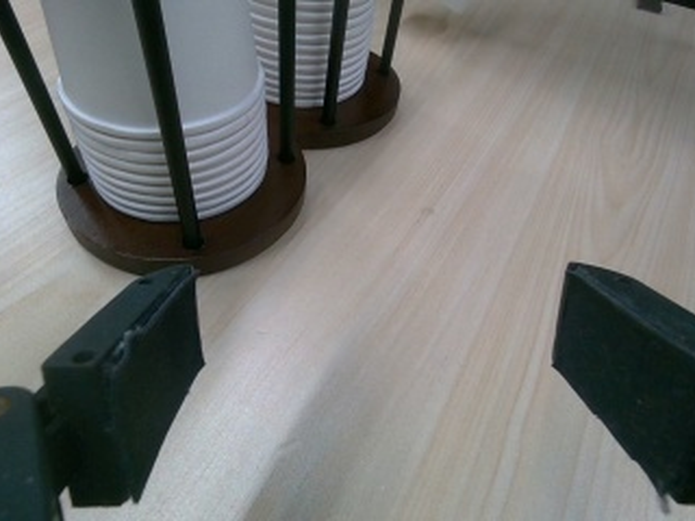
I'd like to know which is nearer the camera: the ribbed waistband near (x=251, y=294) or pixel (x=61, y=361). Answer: I can't see the ribbed waistband here.
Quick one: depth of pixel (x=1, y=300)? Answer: The depth is 170 millimeters.
